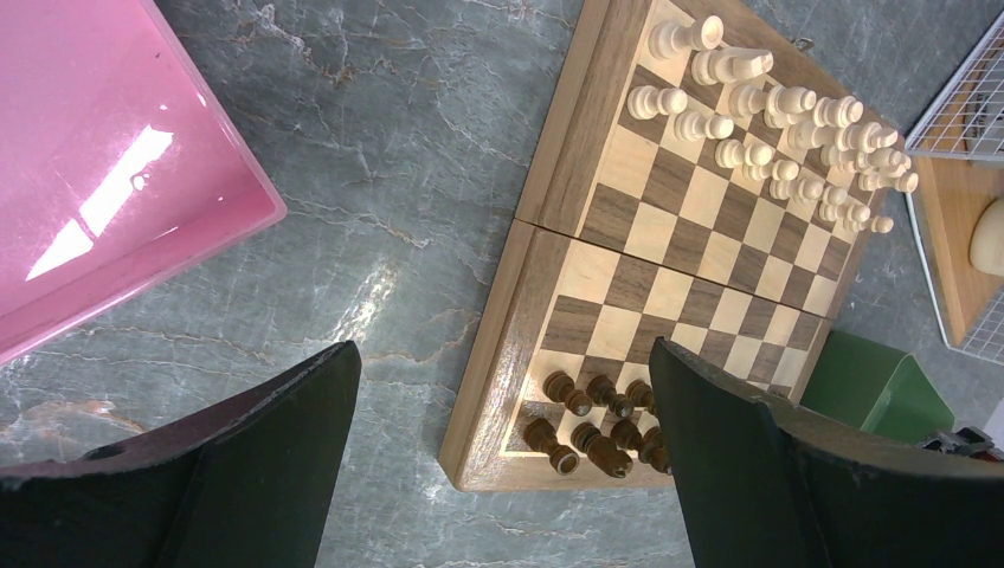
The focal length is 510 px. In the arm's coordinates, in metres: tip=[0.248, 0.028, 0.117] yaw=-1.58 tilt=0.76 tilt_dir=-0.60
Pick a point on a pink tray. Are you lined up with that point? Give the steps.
Pink tray: pixel (137, 188)
Going straight down, the gripper lands at: (396, 269)
Error right in the image ≈ -0.095 m
Error up in the image ≈ 0.042 m
Image right, in the arm's axes = (cos(yaw), sin(yaw)) = (cos(-1.58), sin(-1.58)) = (-0.009, -1.000)
Image up, in the arm's axes = (-sin(yaw), cos(yaw)) = (1.000, -0.009)
Move = error right × image right + error up × image up = -0.095 × (-0.009, -1.000) + 0.042 × (1.000, -0.009) = (0.043, 0.095) m
New position = tip + move = (0.248, 0.028) + (0.043, 0.095) = (0.291, 0.123) m
Length of the move = √(0.043² + 0.095²) = 0.104 m
Lined up (within 0.02 m)? 0.104 ≥ 0.02, so no
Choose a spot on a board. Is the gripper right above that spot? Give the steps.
Board: pixel (657, 251)
Going straight down, the gripper lands at: (396, 269)
Error right in the image ≈ 0.139 m
Error up in the image ≈ 0.000 m
Image right, in the arm's axes = (cos(yaw), sin(yaw)) = (cos(-1.58), sin(-1.58)) = (-0.009, -1.000)
Image up, in the arm's axes = (-sin(yaw), cos(yaw)) = (1.000, -0.009)
Move = error right × image right + error up × image up = 0.139 × (-0.009, -1.000) + 0.000 × (1.000, -0.009) = (-0.001, -0.139) m
New position = tip + move = (0.248, 0.028) + (-0.001, -0.139) = (0.247, -0.111) m
Length of the move = √((-0.001)² + (-0.139)²) = 0.139 m
Lined up (within 0.02 m)? 0.139 ≥ 0.02, so no
